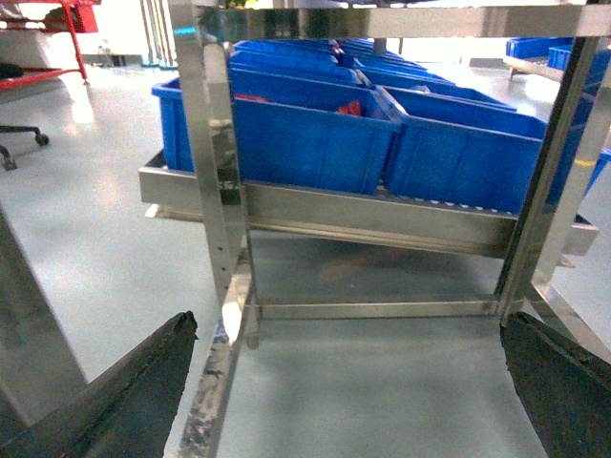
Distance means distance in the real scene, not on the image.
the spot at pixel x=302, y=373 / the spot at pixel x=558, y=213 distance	570 mm
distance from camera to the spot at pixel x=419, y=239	833 mm
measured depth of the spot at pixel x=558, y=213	671 mm
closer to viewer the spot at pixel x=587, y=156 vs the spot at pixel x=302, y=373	the spot at pixel x=587, y=156
